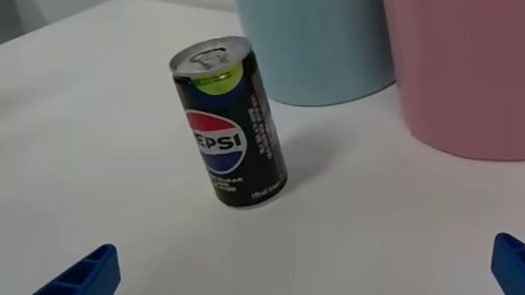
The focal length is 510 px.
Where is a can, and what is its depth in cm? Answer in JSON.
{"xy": [223, 95], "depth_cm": 29.2}
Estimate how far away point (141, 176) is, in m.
0.40
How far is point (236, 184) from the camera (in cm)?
32.3
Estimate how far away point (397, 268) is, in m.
0.27
